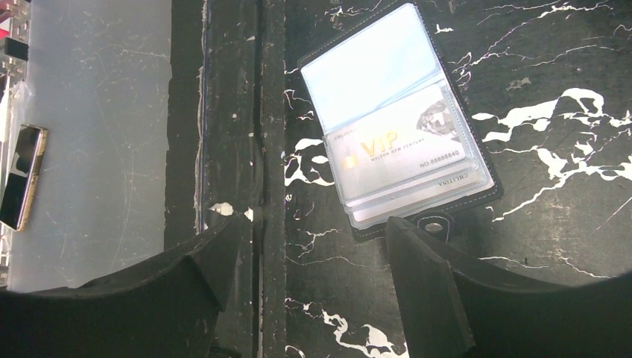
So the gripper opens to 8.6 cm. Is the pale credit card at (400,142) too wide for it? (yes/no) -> no
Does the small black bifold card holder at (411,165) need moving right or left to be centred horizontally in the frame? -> left
